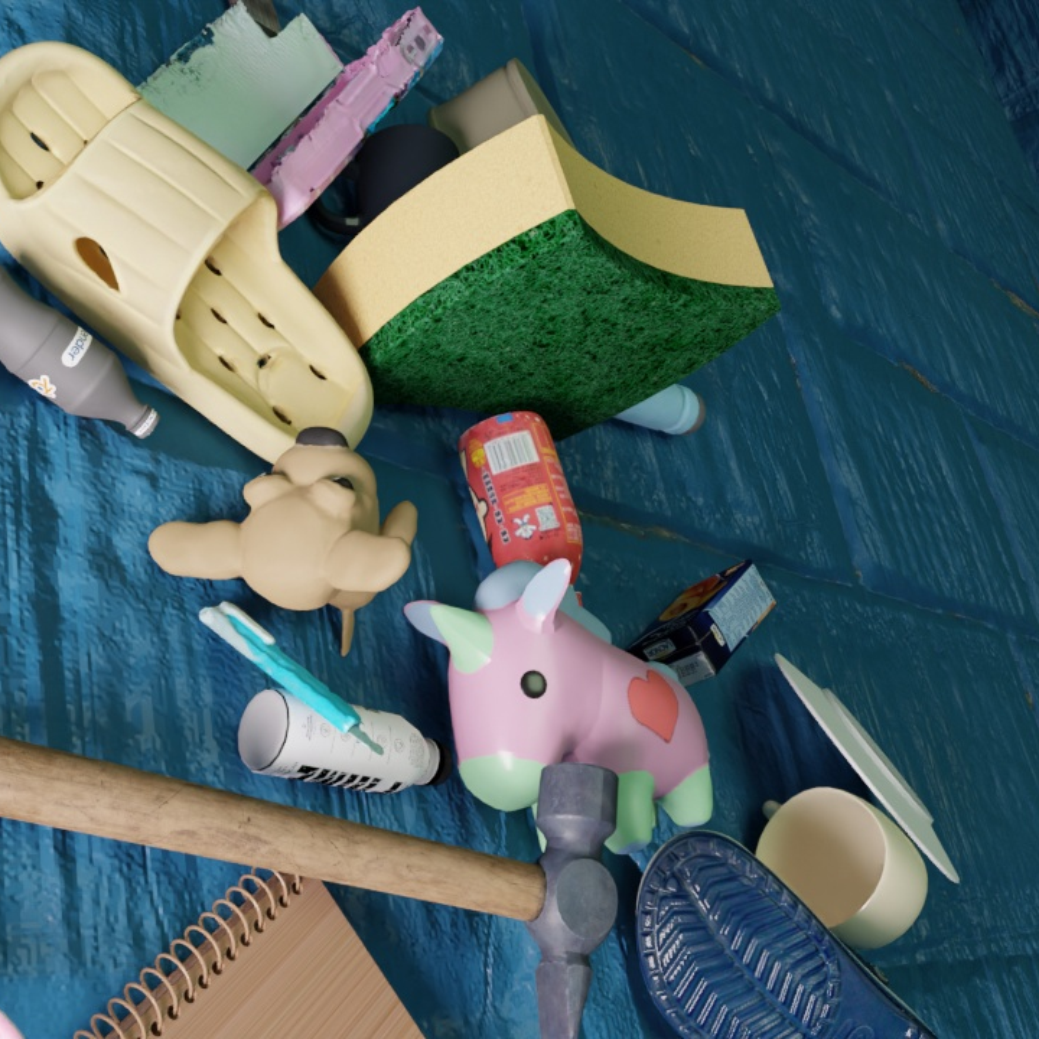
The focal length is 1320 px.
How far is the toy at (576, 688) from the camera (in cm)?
76.4
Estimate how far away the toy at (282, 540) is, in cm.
66.9
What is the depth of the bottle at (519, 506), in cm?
82.9
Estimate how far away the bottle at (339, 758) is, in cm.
65.7
